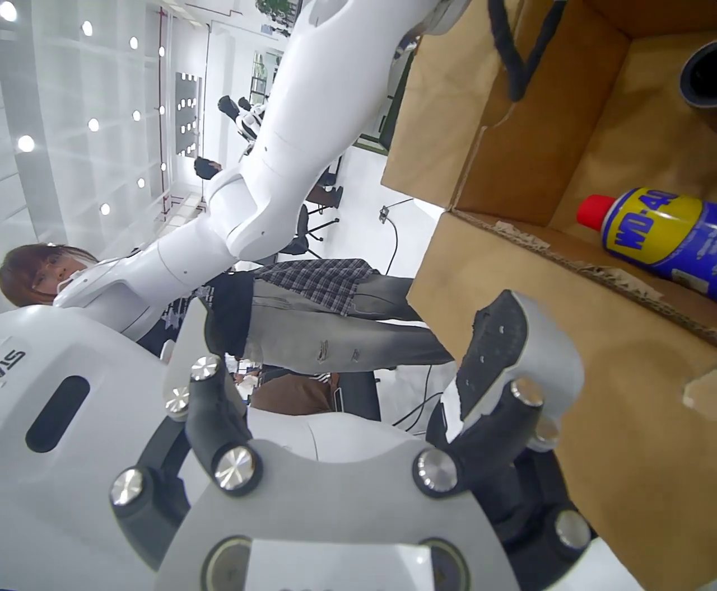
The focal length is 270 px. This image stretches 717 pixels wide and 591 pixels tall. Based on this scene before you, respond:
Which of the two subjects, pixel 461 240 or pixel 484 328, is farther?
pixel 461 240

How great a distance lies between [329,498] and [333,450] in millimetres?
323

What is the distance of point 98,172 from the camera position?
397.5 centimetres

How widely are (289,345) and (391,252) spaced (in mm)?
1294

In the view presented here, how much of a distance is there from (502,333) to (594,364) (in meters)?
0.126

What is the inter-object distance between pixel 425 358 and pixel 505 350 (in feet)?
3.045

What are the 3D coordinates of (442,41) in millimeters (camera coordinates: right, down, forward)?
(110, -275, 282)

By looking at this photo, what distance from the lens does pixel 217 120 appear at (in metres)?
4.762

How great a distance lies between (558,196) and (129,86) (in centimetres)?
624.8

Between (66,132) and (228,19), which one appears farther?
(228,19)

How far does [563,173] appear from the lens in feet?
1.004

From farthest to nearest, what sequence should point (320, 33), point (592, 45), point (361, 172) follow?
point (361, 172), point (592, 45), point (320, 33)

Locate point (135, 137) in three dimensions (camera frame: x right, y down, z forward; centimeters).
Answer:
(-364.7, -259.3, 449.4)

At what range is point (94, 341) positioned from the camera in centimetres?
26.4

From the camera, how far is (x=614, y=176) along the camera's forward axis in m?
0.263

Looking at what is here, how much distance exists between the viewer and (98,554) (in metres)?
0.180

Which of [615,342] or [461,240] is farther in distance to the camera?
[461,240]

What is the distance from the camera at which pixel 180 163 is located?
5.141 metres

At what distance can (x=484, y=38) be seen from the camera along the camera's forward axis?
24.3 cm

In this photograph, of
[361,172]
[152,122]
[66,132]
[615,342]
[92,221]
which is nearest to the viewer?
[615,342]

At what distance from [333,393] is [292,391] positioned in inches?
8.44

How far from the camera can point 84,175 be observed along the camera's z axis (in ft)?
12.364

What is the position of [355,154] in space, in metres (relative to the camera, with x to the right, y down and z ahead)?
(0.107, -1.387, 2.794)
